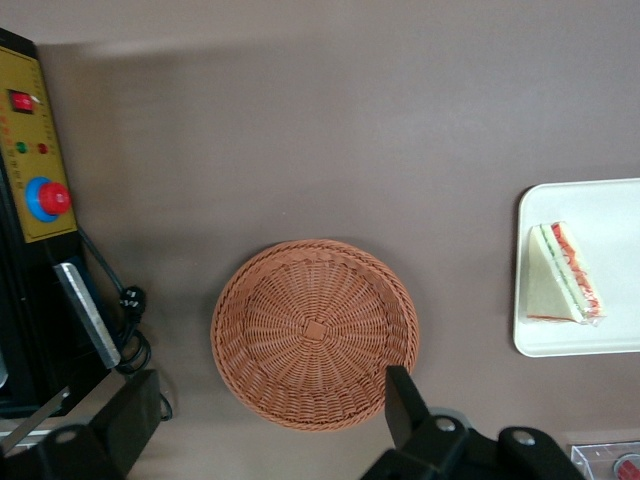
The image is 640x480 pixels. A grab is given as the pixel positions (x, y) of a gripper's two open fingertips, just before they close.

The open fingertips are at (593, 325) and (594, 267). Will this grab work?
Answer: No

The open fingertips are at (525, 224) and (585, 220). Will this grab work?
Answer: No

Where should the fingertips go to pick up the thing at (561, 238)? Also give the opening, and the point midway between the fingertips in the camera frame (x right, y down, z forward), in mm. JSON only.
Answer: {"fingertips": [[585, 326], [589, 267]], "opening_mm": 83, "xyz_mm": [354, 70, 515]}

